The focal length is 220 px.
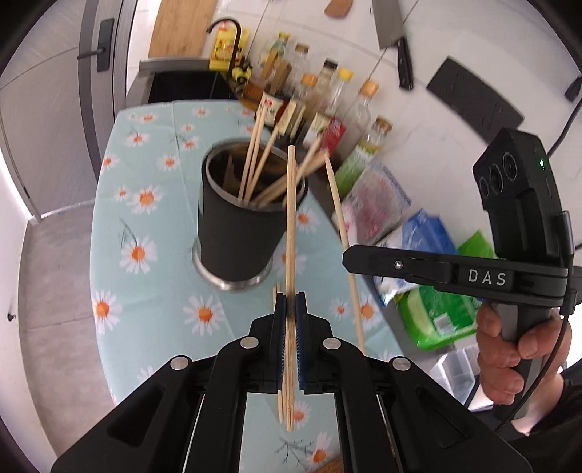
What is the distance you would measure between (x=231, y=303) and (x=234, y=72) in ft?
3.111

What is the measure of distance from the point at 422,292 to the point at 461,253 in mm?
102

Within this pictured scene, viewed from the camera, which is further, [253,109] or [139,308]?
[253,109]

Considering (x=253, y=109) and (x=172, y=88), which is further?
(x=172, y=88)

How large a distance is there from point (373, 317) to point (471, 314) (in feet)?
0.592

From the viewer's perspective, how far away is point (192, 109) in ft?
1.709

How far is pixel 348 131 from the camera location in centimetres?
42.9

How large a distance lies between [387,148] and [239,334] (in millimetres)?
435

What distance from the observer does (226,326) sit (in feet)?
0.893

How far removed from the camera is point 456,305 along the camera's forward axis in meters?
0.296

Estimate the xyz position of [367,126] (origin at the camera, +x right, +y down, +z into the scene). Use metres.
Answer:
(0.150, -0.235, 0.390)

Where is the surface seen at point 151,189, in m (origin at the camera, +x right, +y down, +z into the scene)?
(-0.252, -0.097, 0.338)

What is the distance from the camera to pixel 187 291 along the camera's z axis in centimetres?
27.7

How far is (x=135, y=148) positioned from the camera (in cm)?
37.3

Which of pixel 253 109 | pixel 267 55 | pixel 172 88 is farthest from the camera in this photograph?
pixel 172 88

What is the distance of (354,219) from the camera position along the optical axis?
0.398 meters

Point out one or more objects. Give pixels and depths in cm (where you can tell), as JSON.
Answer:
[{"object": "daisy tablecloth", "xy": [153, 276], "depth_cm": 26.7}, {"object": "cleaver", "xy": [392, 32]}, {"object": "black metal cup", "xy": [239, 233], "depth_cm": 20.7}]

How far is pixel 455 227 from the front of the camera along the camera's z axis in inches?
12.70
